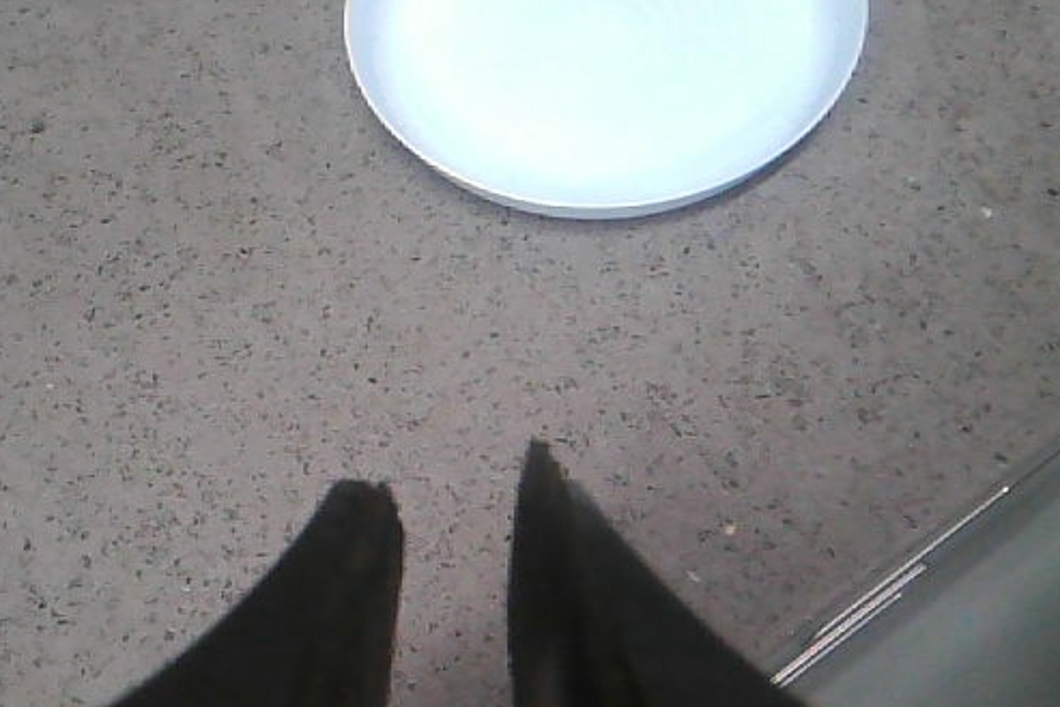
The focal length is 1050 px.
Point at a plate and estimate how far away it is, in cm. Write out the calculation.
Location: (596, 29)
Opposite edges: (345, 32), (863, 32)
Span in pixels = 863 − 345 = 518 px
Real span ≈ 18.2 cm
Depth = focal length × real span ÷ span in pixels = 1050 × 18.2 ÷ 518 = 36.9 cm
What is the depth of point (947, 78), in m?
0.36
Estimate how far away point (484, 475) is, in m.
0.31
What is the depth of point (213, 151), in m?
0.38
